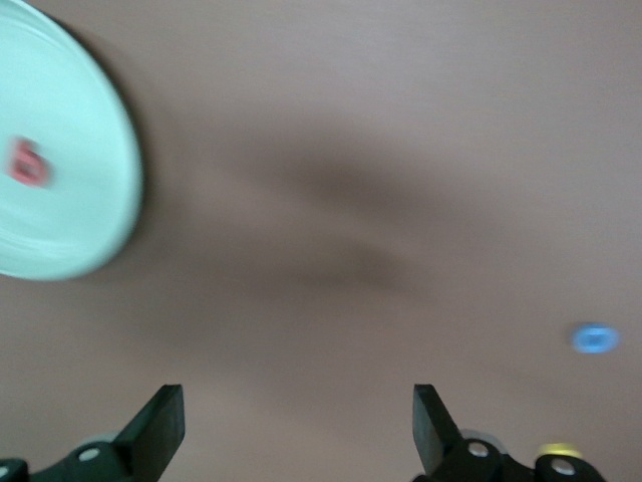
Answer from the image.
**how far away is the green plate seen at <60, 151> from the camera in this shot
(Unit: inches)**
11.1

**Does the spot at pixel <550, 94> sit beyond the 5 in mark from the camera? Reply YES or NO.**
YES.

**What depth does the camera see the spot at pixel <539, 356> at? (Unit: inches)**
12.7

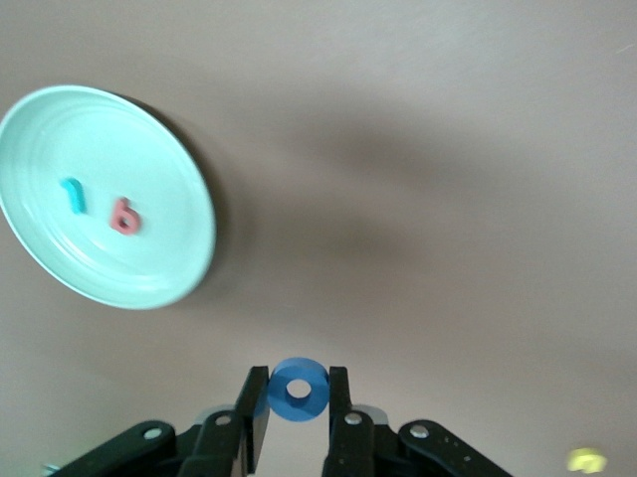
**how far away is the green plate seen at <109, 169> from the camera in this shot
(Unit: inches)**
13.0

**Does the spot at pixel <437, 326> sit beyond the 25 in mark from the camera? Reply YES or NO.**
NO.

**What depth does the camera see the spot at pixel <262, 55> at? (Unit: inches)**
11.1

